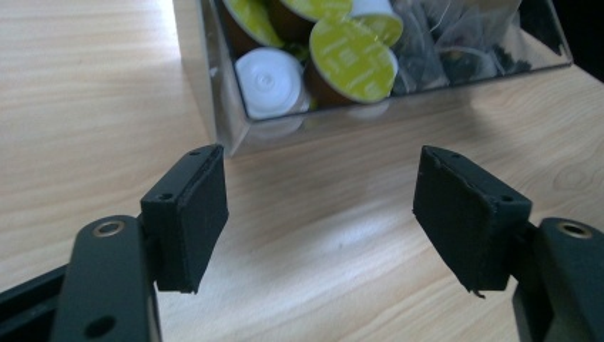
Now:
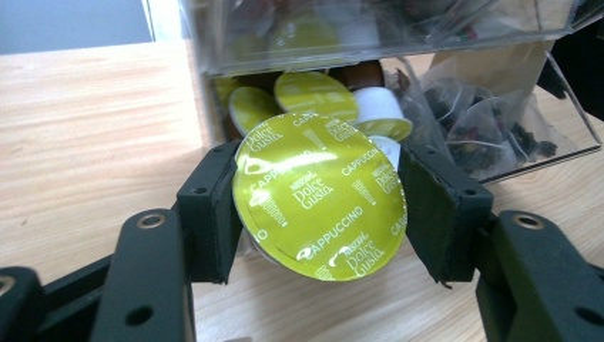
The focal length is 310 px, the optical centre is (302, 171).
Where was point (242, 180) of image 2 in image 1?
moved
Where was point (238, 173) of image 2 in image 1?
moved
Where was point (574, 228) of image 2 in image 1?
[535, 149]
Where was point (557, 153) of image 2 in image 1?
[532, 69]
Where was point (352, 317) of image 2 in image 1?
[335, 213]
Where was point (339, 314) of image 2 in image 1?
[323, 210]
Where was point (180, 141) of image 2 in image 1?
[155, 50]
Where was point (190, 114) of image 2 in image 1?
[165, 25]
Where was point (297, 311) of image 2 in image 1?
[282, 207]
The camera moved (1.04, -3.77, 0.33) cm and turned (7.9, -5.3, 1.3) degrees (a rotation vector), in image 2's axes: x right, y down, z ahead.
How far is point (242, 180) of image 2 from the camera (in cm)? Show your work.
Same point in image 1: it moved, so can't triangulate
Depth ~ 7.5 cm
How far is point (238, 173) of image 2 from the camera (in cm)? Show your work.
Same point in image 1: it moved, so can't triangulate
Depth ~ 7.6 cm
